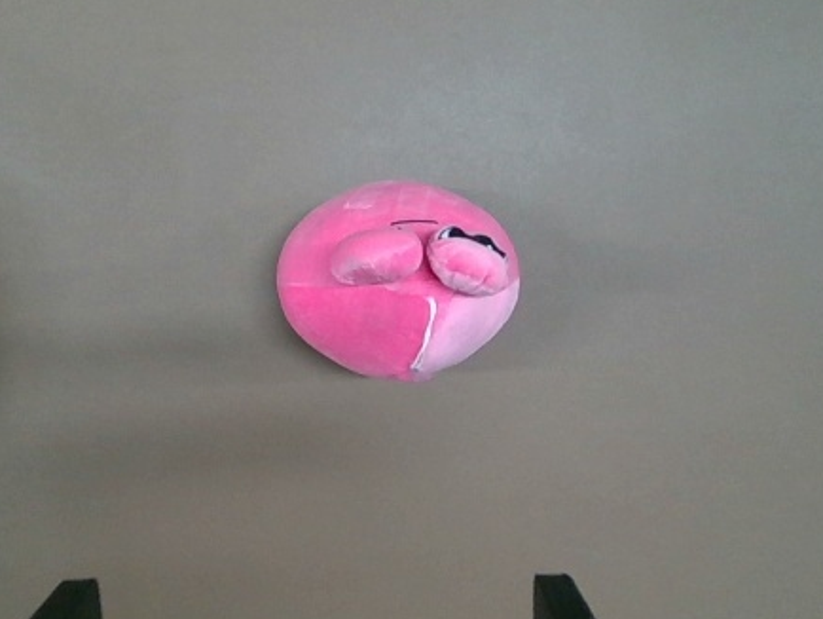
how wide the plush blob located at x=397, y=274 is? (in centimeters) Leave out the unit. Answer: 16.0
